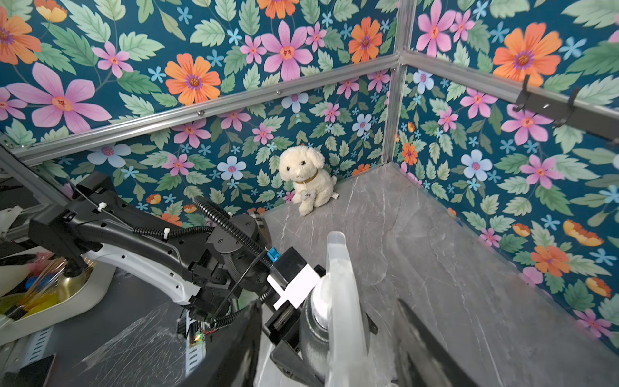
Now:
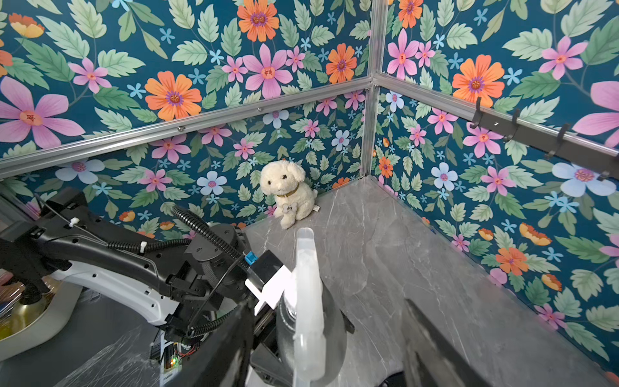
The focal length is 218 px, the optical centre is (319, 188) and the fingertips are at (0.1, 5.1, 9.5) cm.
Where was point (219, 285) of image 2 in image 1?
[241, 280]
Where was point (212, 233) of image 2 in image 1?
[234, 227]
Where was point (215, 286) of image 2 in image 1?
[237, 281]
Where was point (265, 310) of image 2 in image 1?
[286, 305]
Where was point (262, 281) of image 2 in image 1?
[285, 280]
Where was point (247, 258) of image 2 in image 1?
[269, 254]
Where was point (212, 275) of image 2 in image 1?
[233, 267]
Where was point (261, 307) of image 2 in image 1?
[283, 303]
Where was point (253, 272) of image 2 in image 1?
[276, 270]
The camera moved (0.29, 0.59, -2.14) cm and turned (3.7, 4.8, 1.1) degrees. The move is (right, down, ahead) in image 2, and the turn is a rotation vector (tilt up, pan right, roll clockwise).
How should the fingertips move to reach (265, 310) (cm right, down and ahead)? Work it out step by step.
Match in image 1: (286, 305)
Lens distortion: small
Without the rotation = (286, 305) rotated by (-3.7, -4.8, -1.1) degrees = (268, 327)
Disparity in y = 327 - 310 = 17 px
Pixels from centre = 327 - 188 = 139 px
Depth = (focal length * move down - pixels from centre * move ahead) / disparity = (218 * 0.59 - 139 * (-2.14)) / 17 = (128.62 - (-297.46)) / 17 = 426.08 / 17 = 25.1 cm
Right of the camera ~ -6.2 cm
Down from the camera ~ 13.2 cm
Offset = (right, down, depth) - fingertips = (-6.2, 13.2, 25.1) - (0.1, 5.1, 9.5) = (-6.3, 8.1, 15.6) cm
Between the fingers? no
